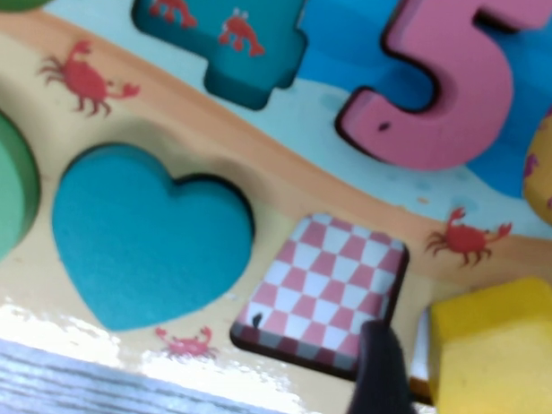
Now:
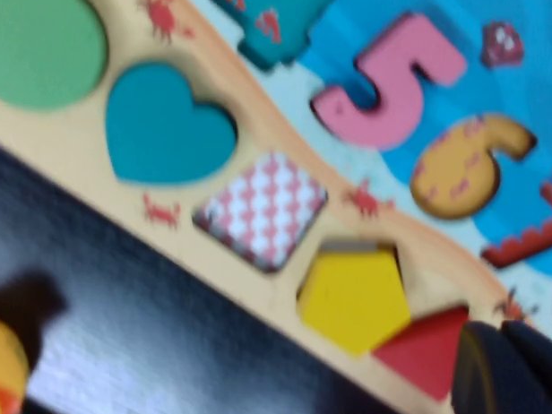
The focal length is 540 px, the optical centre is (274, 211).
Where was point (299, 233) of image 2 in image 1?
[384, 307]
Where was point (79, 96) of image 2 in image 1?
[7, 232]
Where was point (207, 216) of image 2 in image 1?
[250, 326]
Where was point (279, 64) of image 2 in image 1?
[273, 86]
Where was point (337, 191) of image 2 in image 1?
[417, 236]
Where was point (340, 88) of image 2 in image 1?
[374, 91]
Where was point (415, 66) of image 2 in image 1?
[480, 17]
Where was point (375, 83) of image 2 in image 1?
[426, 64]
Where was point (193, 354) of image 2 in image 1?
out of view
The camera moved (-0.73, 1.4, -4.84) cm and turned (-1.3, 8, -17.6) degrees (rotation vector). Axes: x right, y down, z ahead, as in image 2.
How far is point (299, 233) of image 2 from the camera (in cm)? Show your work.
Same point in image 1: (384, 307)
Lens distortion: small
Without the rotation = (384, 307) rotated by (1.3, -8, 17.6) degrees = (277, 310)
Shift in y = 310 - 233 = 77 px
Pixels from centre = 310 - 211 = 99 px
Depth = (focal length × move down - pixels from centre × move ahead) / shift = (540 × 1.4 - 99 × (-4.84)) / 77 = (756 - (-479.16)) / 77 = 1235.16 / 77 = 16.0 cm
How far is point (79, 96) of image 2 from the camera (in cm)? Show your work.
Same point in image 1: (7, 232)
Lens distortion: small
Without the rotation = (7, 232) rotated by (1.3, -8, 17.6) degrees = (-85, 120)
Shift in x = -85 - 79 = -164 px
Pixels from centre = -85 - 274 = -359 px
Depth = (focal length × move right - pixels from centre × move ahead) / shift = (540 × (-0.73) - (-359) × (-4.84)) / (-164) = (-394.2 - 1737.56) / (-164) = -2131.76 / (-164) = 13.0 cm
